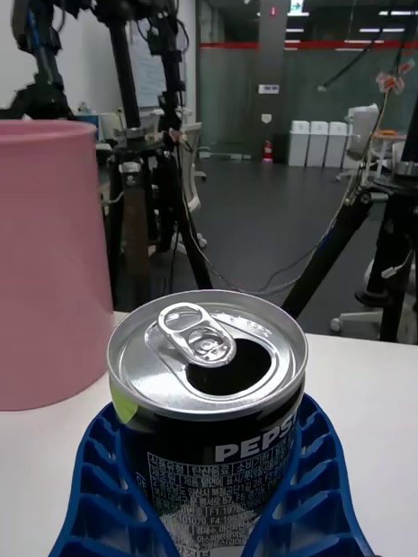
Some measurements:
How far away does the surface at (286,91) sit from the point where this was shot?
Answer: Approximately 5.94 m.
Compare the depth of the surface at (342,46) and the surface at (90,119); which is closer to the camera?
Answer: The surface at (90,119).
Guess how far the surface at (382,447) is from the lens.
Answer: Approximately 0.28 m.
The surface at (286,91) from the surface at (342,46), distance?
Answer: Approximately 1.03 m.
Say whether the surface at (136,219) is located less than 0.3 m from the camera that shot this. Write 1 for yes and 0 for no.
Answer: 0
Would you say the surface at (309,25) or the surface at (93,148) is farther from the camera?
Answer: The surface at (309,25).
